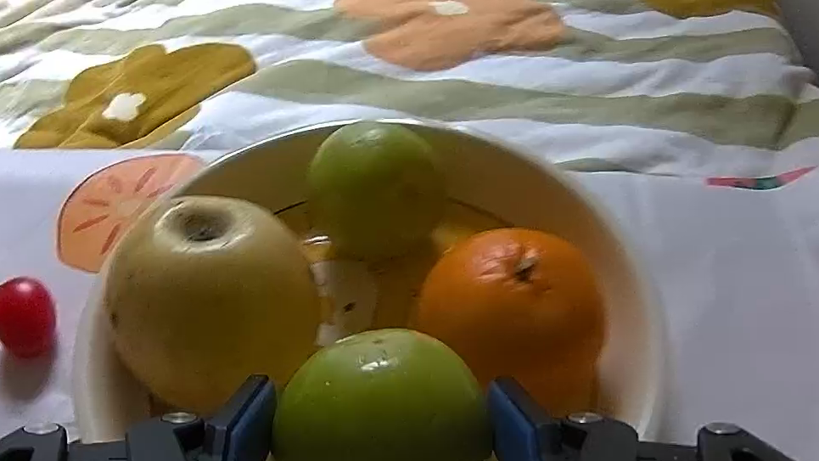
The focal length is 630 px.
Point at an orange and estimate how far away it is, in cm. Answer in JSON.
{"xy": [512, 300], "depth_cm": 18.0}
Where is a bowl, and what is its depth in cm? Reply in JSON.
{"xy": [497, 185], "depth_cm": 25.8}
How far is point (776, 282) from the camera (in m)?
0.237
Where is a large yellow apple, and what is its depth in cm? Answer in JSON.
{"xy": [210, 289], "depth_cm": 18.0}
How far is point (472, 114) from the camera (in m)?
0.623
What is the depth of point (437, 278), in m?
0.199
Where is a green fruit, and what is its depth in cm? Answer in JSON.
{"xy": [379, 427], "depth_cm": 11.7}
